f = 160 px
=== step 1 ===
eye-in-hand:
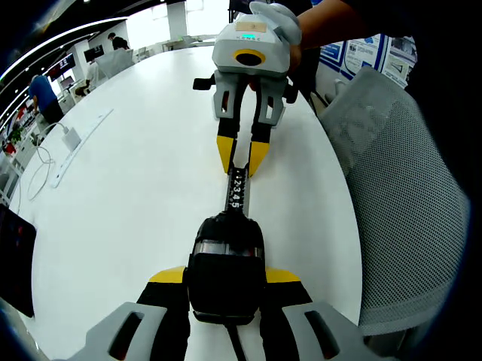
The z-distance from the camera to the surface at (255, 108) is 31.4 centimeters.
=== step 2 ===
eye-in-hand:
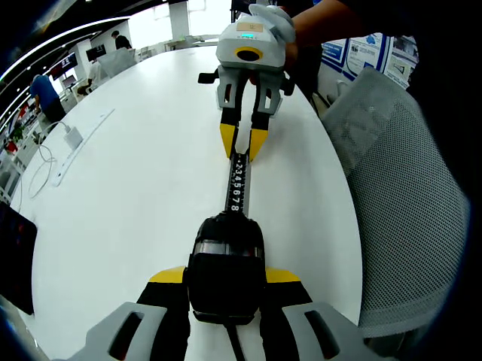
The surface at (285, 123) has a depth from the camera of 28.4 centimeters.
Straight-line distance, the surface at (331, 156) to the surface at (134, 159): 33.8 centimeters.
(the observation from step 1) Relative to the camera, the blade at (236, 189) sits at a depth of 19.3 centimeters.
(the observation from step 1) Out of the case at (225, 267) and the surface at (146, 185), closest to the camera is the case at (225, 267).
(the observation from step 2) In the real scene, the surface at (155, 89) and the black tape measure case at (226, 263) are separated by 55.2 centimeters, point to point.
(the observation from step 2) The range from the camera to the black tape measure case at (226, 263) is 7.8 centimeters.
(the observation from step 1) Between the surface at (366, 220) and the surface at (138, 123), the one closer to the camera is the surface at (366, 220).
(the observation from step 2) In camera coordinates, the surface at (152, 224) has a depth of 17.4 centimeters.
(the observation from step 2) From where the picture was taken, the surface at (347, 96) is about 23.8 centimeters away.
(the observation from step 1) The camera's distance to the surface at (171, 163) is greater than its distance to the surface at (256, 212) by 4.0 centimeters.
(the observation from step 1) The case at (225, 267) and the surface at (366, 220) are 24.0 centimeters apart.
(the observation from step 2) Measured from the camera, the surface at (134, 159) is 23.1 centimeters away.
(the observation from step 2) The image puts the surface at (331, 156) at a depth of 24.1 centimeters.
